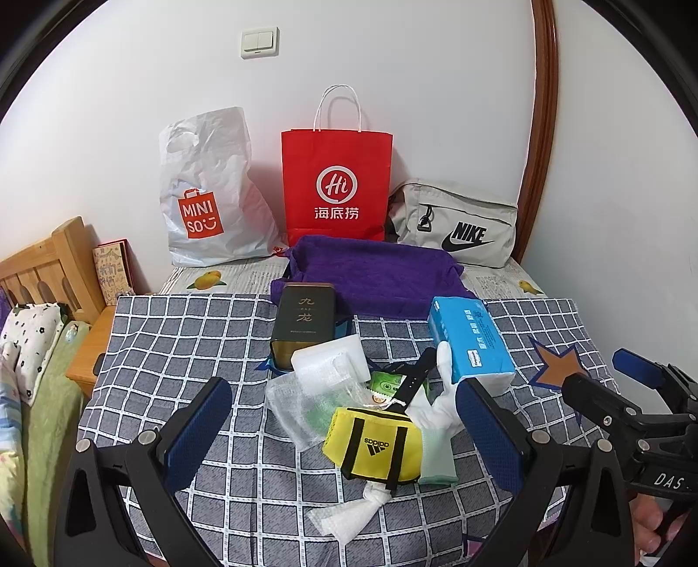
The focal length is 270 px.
Query: What's the distance to the point at <456, 324> from the camera position?
Result: 0.352 m.
Query: How far is the point at <238, 364> away from the point at <537, 162>?
Result: 0.932 m.
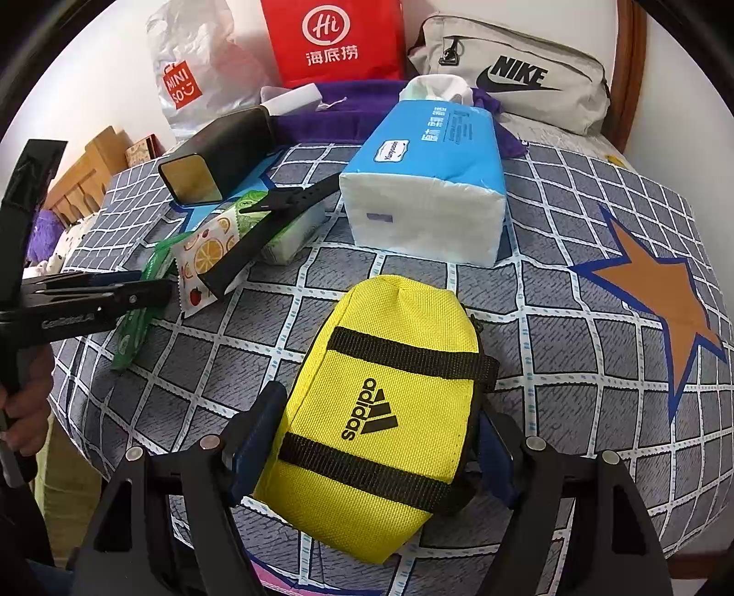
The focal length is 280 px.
Query: What's the distance to the point at <514, 129> from the camera position?
Result: 0.290 m.
Query: How far is the point at <614, 264> away from the point at <384, 321>?
Result: 0.181 m.
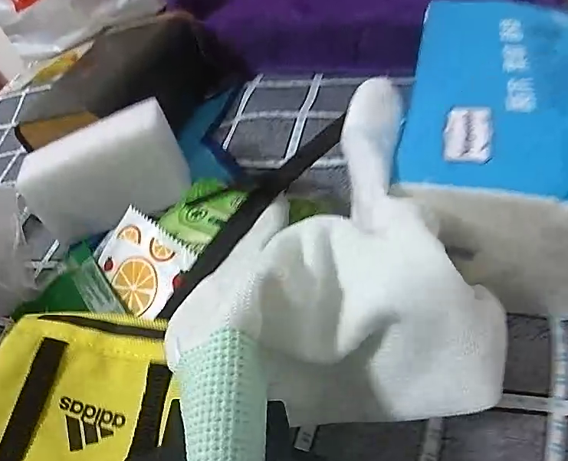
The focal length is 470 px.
Query: What's the distance to the point at <448, 335> from the camera position?
Result: 0.116 m.
Query: How far is the point at <517, 99> away from the point at <330, 244>?
Result: 0.090 m.
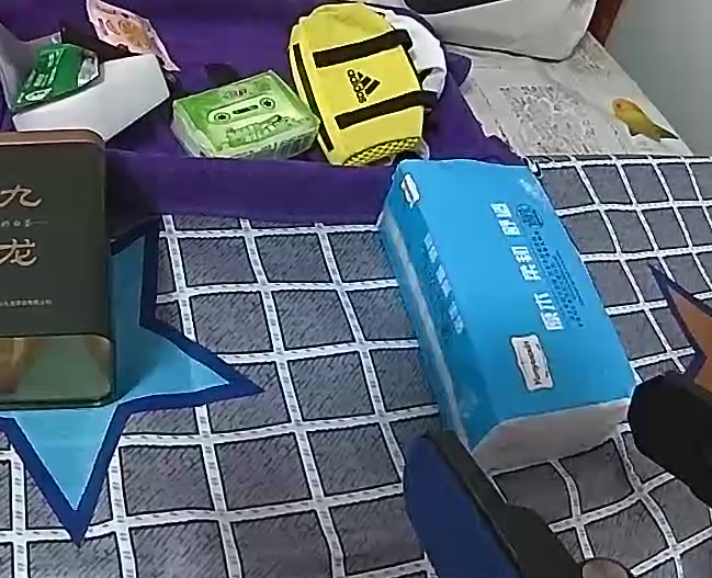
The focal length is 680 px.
Query: What's the distance to the point at <82, 407> from the camera position?
Result: 0.279 m.
Query: How far is the point at <420, 150> away from the point at <517, 561>?
Result: 0.355 m.
